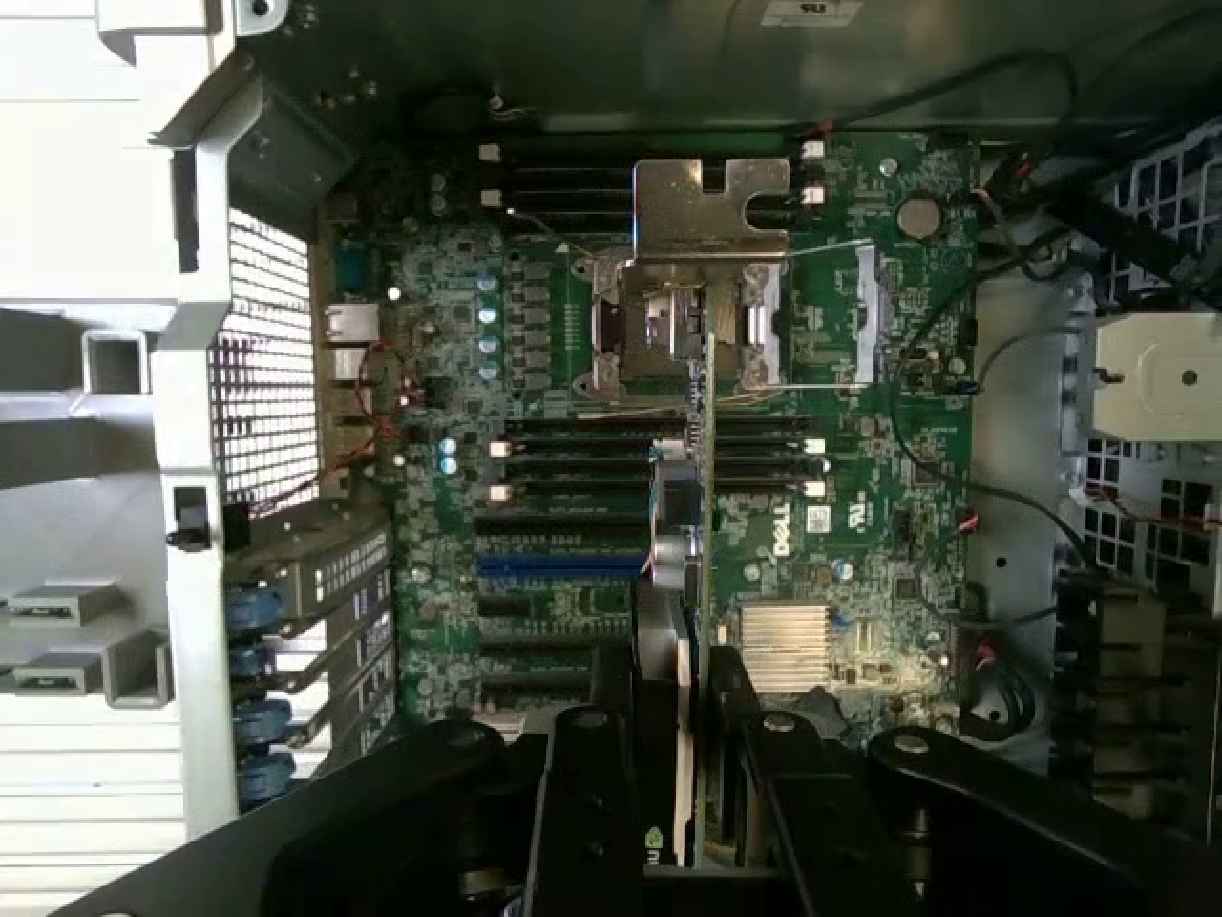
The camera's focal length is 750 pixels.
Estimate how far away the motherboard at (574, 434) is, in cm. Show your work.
Actual size ≈ 29.3 cm
Opposite edges: (359, 432), (970, 440)
Apparent size = √((970 − 359)² + (440 − 432)²) = 611 px
Distance = focal length × actual size / apparent size = 750 × 29.3 / 611 = 36.0 cm
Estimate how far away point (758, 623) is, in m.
0.368
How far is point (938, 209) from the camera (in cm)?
34.8
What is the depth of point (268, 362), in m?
0.281
